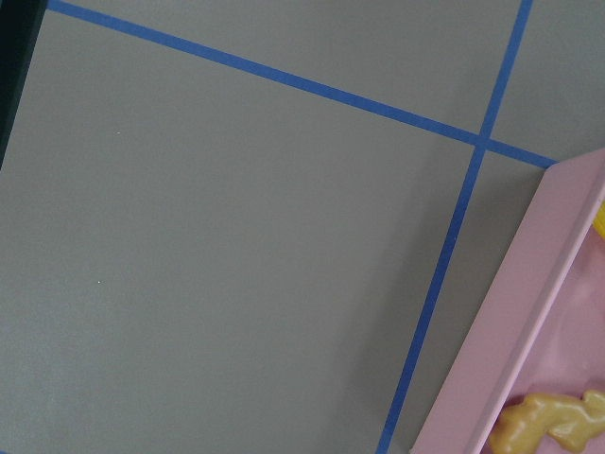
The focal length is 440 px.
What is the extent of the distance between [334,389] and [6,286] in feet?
0.992

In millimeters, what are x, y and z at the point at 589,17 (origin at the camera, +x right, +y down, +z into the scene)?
(255, -189, 388)

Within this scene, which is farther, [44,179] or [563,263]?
[44,179]

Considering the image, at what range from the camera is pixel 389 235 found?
1.285 feet

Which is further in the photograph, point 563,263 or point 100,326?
point 100,326

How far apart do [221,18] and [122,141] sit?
136 millimetres

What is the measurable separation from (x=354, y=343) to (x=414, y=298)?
6.7 cm

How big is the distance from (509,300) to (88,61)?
40.3 cm

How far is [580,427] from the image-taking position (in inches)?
15.26

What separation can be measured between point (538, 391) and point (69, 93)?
0.495m

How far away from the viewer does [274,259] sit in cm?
38.9

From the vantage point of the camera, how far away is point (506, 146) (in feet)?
1.284

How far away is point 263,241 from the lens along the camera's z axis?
1.274ft

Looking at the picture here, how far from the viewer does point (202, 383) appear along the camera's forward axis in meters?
0.391

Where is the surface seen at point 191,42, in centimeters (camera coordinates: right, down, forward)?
(-9.6, -16.2, 37.9)

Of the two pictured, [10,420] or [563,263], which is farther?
[10,420]

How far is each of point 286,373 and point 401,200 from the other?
184 millimetres

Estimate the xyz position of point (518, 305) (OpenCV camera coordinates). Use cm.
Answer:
(16.3, 5.8, 33.3)

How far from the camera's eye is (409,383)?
0.398 metres

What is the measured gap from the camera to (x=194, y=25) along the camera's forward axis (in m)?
0.378

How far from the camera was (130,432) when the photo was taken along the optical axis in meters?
0.390
